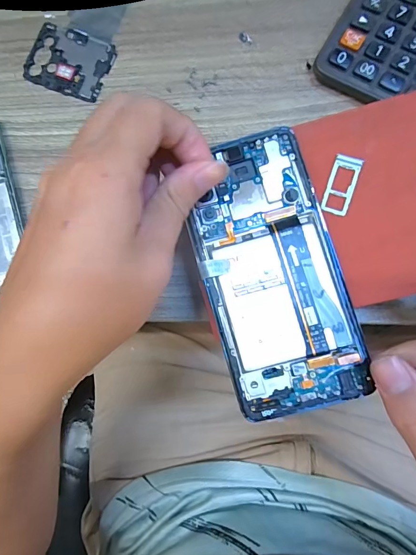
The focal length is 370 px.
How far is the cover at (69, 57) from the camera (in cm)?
29.2
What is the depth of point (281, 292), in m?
0.212
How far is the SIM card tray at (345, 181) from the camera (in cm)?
21.9
